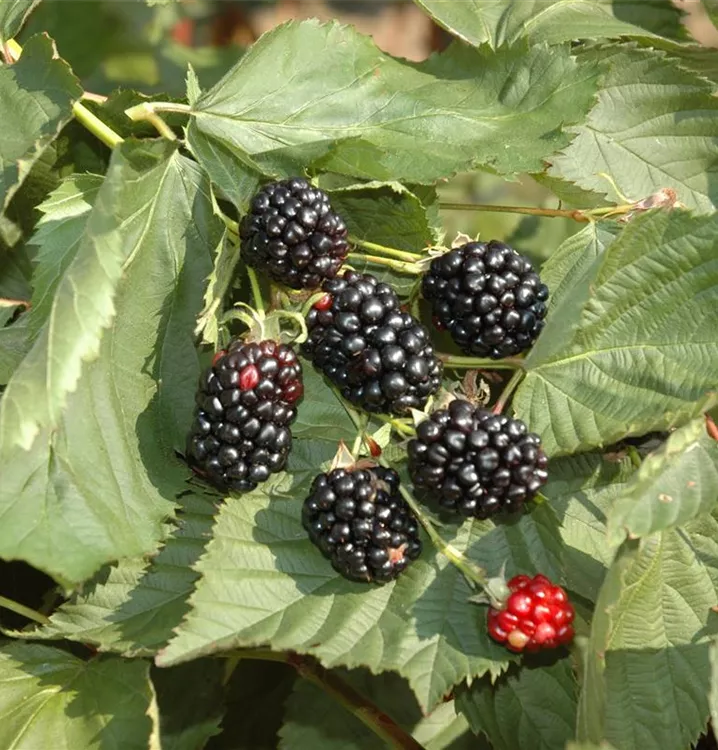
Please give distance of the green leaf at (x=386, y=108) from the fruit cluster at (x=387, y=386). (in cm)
Roughly 6.6 cm.
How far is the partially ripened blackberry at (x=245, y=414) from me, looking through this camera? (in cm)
That's 27.2 cm.
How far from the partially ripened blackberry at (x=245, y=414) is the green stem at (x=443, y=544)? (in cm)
Around 4.3 cm, point to point.
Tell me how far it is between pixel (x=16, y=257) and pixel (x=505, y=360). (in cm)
My estimate is 11.1 cm.
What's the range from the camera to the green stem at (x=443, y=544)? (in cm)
That's 28.2 cm.
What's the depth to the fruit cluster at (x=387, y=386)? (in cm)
Its depth is about 27.5 cm.
